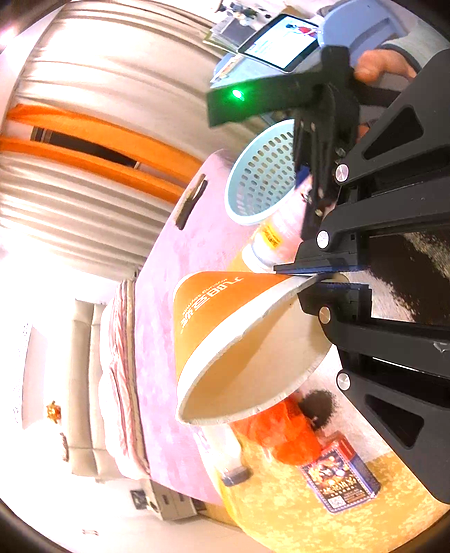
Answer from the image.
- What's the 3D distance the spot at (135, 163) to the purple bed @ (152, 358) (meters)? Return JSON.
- {"result_m": 1.66}
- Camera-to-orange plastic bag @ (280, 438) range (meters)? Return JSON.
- {"result_m": 0.15}
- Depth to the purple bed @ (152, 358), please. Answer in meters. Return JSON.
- {"result_m": 1.10}
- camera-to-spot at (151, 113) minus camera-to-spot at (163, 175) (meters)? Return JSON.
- {"result_m": -0.52}
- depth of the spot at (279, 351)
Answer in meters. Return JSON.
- {"result_m": 0.13}
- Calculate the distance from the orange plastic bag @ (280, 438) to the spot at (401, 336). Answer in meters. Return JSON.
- {"result_m": 0.18}
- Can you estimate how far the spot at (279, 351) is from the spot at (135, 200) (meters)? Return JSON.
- {"result_m": 2.09}
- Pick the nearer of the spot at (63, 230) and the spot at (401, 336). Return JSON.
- {"result": "spot at (401, 336)"}
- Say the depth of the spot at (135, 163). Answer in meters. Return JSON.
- {"result_m": 1.63}
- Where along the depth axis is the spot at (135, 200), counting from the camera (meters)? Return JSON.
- {"result_m": 1.82}
